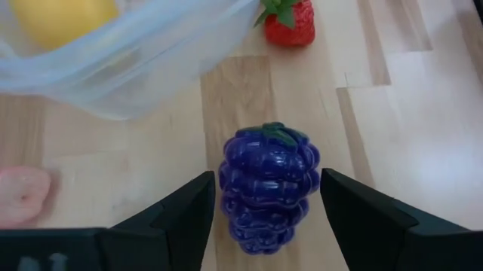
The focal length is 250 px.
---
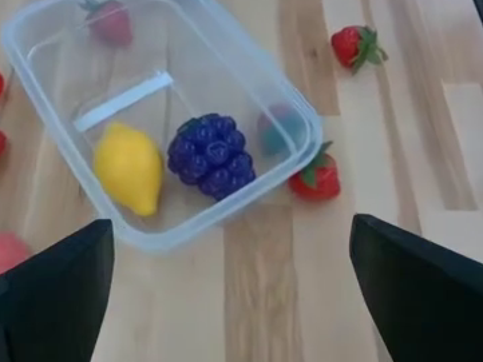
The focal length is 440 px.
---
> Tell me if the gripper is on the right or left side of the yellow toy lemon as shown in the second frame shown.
right
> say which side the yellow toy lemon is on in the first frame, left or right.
left
